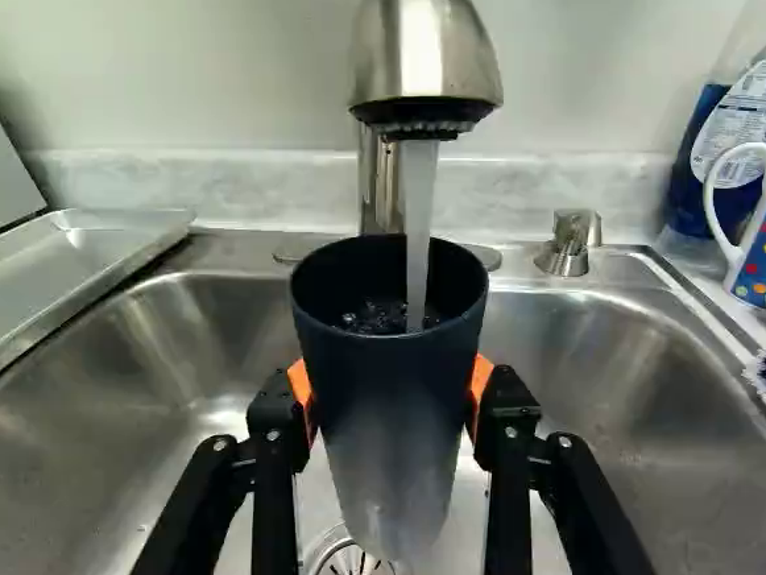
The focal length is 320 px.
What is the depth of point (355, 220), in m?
0.419
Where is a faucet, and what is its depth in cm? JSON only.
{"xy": [425, 61], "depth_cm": 8.8}
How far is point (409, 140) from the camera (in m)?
0.103
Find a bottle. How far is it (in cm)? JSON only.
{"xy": [733, 96], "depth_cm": 27.0}
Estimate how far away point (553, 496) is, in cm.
11.4
